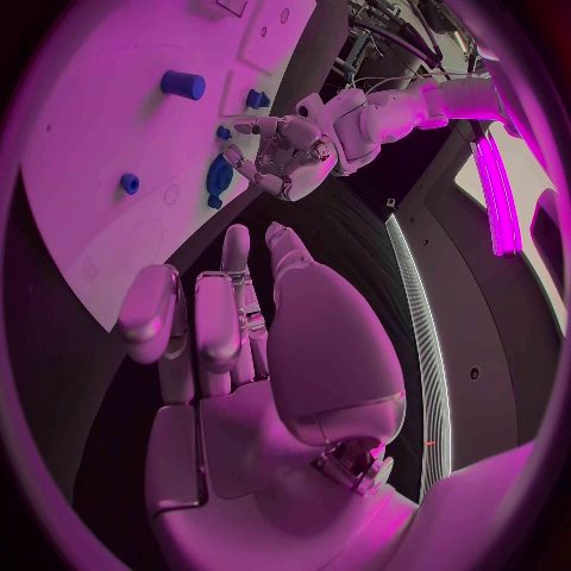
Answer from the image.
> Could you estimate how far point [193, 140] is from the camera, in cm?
Approximately 14.8 cm
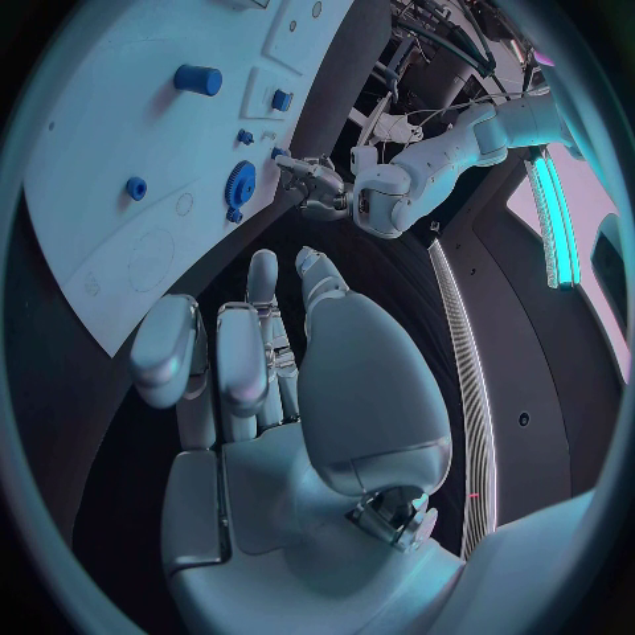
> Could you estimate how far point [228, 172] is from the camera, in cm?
Approximately 19.6 cm
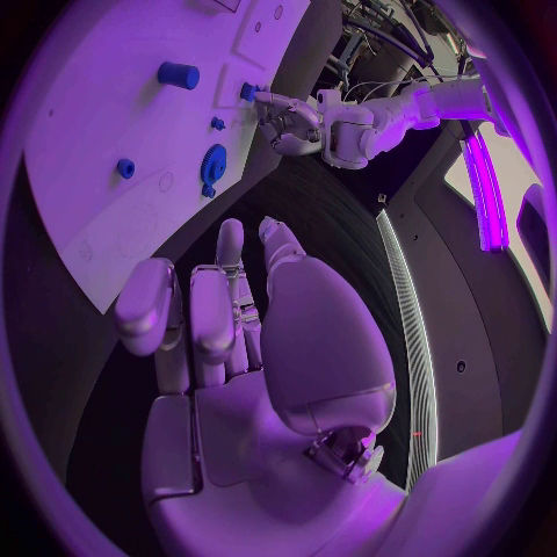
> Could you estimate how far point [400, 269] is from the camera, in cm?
Approximately 148.8 cm
